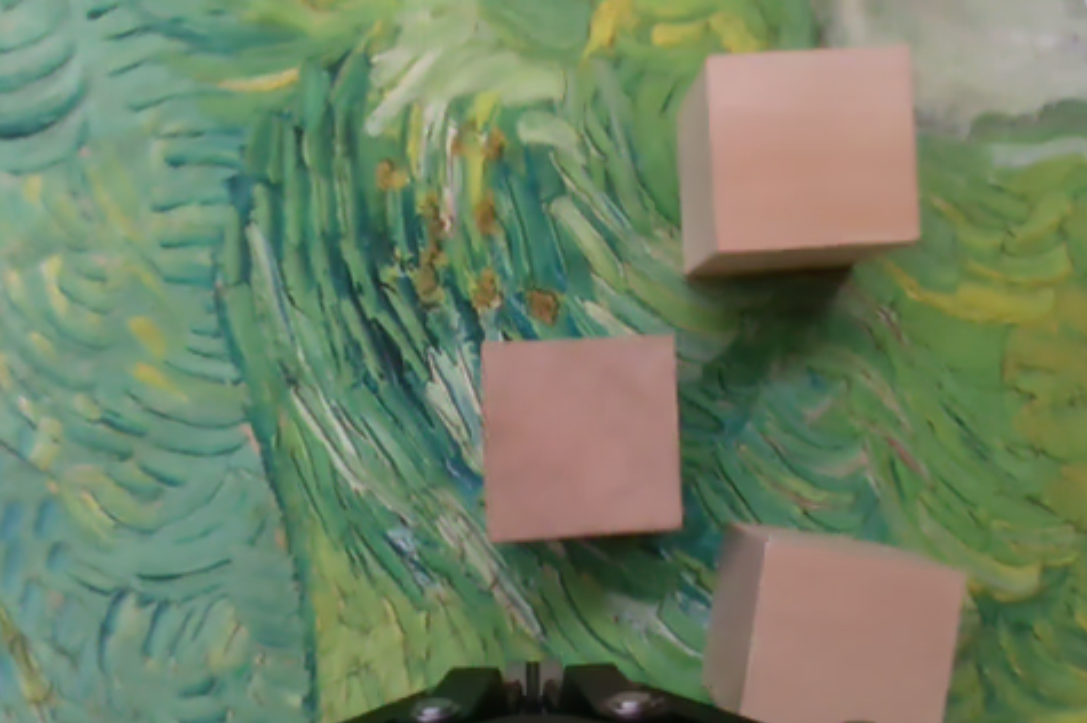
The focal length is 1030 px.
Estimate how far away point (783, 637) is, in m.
0.305
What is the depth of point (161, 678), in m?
0.355
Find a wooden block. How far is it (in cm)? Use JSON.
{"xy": [836, 609], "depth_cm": 30.6}
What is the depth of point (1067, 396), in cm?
36.8
